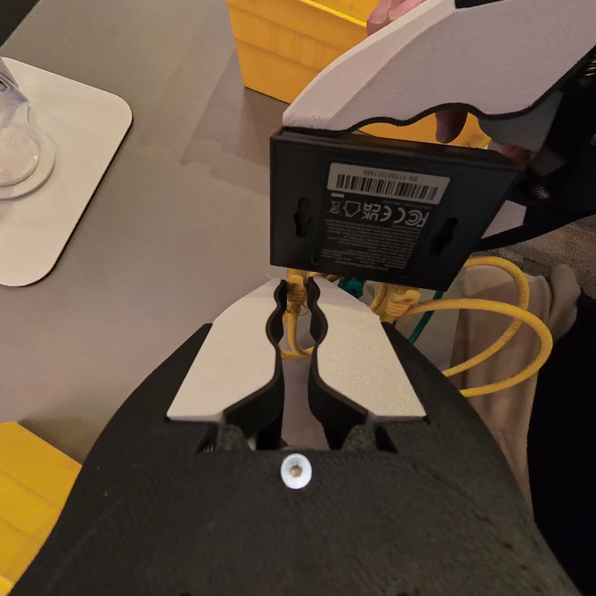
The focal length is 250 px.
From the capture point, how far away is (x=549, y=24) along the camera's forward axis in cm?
6.5

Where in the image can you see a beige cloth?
(503, 322)

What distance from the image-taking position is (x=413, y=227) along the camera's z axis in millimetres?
98

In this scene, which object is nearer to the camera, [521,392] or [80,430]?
[80,430]

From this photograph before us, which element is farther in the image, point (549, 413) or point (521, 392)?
point (521, 392)

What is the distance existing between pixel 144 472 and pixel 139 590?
19 mm

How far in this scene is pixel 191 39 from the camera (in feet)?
1.009

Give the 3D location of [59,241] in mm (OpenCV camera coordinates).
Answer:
(-229, -55, 240)

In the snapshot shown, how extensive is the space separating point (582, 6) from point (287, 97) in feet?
0.984

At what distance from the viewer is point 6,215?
23.8cm

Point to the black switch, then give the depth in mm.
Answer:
(371, 209), 95 mm

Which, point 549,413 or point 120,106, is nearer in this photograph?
point 549,413

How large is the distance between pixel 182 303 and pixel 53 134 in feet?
0.736

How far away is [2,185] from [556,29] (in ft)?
1.278

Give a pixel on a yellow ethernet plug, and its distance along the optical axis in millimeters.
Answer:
(296, 291), 134 millimeters

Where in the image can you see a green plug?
(351, 287)

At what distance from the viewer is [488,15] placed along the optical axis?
6.5 centimetres

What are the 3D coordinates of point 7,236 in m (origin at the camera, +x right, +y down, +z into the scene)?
(-0.273, -0.058, 0.235)

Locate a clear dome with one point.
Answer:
(15, 156)

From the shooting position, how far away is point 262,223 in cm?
27.3

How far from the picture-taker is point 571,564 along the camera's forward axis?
0.209 metres

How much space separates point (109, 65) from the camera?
287 mm
